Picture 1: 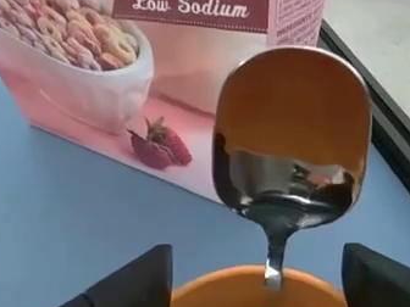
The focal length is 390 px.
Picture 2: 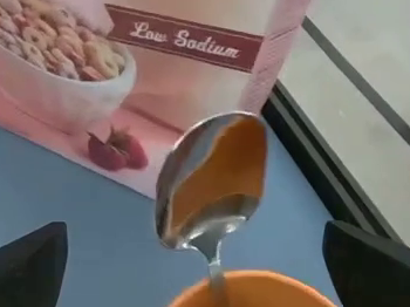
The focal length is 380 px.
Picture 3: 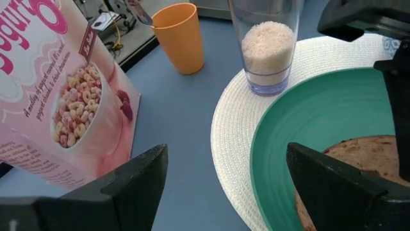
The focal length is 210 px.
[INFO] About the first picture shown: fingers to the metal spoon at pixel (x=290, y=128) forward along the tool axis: 2.0 cm
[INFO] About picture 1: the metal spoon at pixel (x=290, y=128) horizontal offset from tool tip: Right: 1.1 cm
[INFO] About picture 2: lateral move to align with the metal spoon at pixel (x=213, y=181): Right: 0.5 cm
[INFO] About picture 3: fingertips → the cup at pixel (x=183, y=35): 26.9 cm
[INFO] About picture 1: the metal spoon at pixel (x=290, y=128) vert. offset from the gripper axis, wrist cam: Up: 3.2 cm
